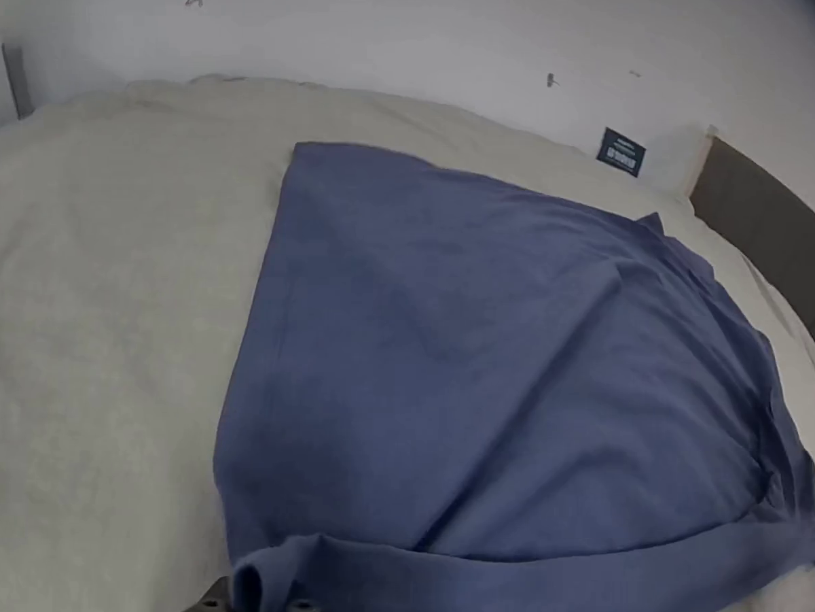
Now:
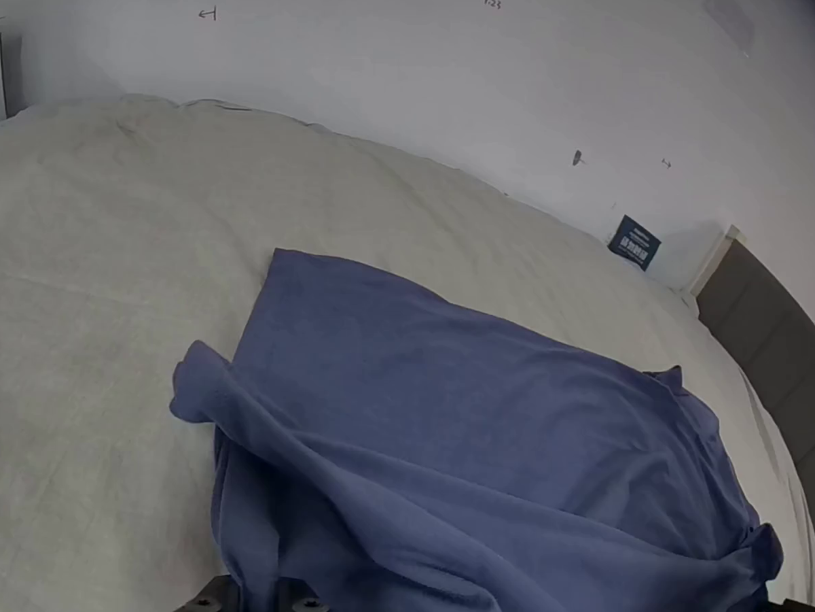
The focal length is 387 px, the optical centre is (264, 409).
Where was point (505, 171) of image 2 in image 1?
[487, 101]
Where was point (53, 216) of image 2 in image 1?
[110, 150]
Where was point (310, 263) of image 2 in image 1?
[327, 150]
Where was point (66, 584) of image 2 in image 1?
[180, 310]
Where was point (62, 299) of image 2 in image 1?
[139, 184]
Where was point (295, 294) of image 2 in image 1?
[320, 164]
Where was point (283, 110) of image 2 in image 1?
[277, 75]
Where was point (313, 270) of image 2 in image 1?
[330, 153]
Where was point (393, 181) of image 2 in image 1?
[384, 111]
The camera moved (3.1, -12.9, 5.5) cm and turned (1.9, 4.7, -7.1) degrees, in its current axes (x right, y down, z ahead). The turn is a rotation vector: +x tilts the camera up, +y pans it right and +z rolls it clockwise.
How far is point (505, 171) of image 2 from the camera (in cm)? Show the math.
Same point in image 1: (487, 101)
Lens distortion: too large to triangulate
Estimated depth ≈ 73.3 cm
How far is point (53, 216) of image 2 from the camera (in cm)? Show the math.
Same point in image 1: (110, 150)
Lens distortion: too large to triangulate
Estimated depth ≈ 30.8 cm
